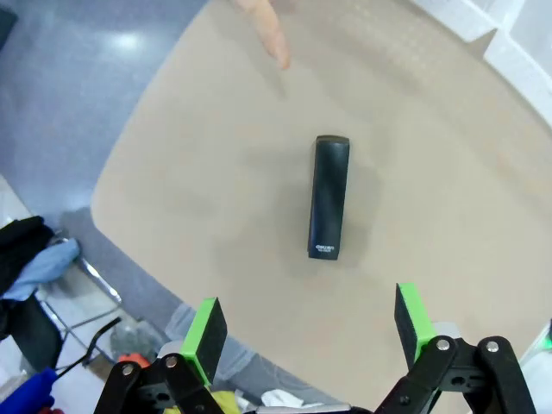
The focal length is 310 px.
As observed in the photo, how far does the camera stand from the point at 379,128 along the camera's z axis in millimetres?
298

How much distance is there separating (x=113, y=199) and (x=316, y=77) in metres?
0.275

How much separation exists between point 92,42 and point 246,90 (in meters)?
1.571

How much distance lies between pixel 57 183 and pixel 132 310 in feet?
2.637

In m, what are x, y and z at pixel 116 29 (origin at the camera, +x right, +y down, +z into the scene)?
(-0.827, -0.936, 1.264)

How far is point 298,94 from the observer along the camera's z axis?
1.001ft

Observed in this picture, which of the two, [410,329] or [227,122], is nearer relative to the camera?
[410,329]

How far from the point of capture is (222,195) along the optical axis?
329 millimetres

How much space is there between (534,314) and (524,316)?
17 millimetres

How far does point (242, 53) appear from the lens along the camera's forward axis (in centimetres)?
30.7

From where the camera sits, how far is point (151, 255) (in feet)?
1.150

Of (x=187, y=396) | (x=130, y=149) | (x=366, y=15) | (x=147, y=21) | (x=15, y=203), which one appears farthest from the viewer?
(x=15, y=203)

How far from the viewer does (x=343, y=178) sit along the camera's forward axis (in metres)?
0.257

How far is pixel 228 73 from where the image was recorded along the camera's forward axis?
1.022 feet

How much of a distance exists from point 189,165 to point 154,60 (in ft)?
4.001

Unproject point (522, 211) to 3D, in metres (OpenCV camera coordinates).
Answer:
(0.283, 0.000, 0.283)

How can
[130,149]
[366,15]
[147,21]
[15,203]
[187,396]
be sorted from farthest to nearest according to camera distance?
[15,203], [147,21], [130,149], [366,15], [187,396]

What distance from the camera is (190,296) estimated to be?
35.0 centimetres

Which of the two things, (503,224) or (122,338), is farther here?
(122,338)

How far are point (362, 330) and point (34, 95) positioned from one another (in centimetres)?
205.5

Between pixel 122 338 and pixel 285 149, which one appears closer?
pixel 285 149

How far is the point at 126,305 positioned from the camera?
1.422 meters

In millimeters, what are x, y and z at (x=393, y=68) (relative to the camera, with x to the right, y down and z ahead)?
(121, -149, 287)
